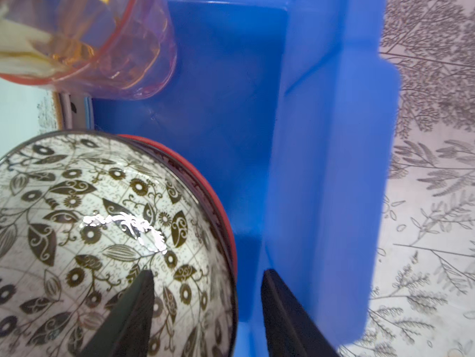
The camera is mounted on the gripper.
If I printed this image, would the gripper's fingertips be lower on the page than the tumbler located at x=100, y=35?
Yes.
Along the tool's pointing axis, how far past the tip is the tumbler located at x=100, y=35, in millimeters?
27mm.
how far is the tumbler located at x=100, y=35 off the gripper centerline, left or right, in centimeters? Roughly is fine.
Left 4cm.
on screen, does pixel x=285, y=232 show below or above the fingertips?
Above.
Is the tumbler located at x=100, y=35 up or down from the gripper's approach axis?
Up.
